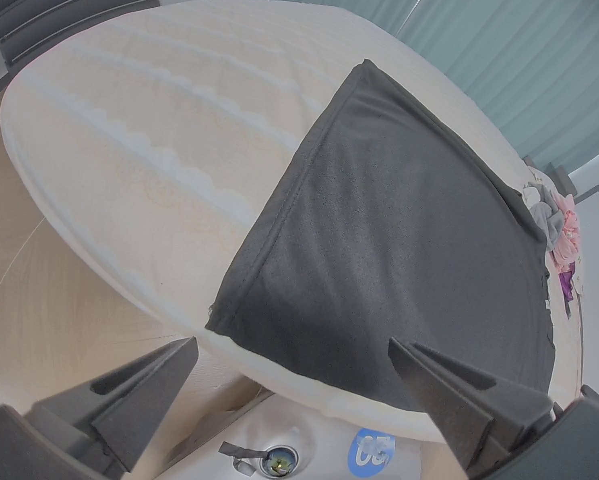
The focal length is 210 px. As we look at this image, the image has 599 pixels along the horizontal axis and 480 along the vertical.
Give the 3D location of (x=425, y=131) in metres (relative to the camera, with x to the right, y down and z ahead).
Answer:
(0.187, -0.159, 0.260)

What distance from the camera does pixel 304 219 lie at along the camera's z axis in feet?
0.44

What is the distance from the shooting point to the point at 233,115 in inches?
5.97

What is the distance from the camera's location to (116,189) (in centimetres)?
10.3

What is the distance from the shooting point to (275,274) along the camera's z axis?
0.376 feet

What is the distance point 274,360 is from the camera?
0.346 ft

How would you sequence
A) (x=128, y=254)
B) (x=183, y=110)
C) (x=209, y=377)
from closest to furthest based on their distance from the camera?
(x=128, y=254) → (x=183, y=110) → (x=209, y=377)

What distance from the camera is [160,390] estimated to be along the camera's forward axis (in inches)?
2.28

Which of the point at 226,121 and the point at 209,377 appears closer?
the point at 226,121

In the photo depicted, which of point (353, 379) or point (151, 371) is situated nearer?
point (151, 371)

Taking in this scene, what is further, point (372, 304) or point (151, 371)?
point (372, 304)

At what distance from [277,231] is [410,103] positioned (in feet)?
1.00

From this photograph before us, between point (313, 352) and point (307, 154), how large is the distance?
0.14m

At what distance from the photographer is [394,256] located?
0.14 metres

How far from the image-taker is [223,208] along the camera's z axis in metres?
0.12

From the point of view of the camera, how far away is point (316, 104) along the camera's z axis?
0.20 meters

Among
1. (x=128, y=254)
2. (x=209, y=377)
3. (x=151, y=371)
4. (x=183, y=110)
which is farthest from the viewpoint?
(x=209, y=377)

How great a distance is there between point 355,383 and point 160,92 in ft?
0.87

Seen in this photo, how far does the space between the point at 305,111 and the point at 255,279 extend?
0.17 meters

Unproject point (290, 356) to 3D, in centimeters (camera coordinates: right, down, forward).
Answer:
(-0.5, 6.4, 10.6)

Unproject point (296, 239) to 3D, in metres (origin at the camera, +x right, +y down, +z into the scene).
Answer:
(-0.002, 0.000, 0.126)

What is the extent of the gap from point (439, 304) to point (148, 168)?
0.23 m

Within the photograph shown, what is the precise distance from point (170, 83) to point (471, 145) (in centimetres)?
54.0
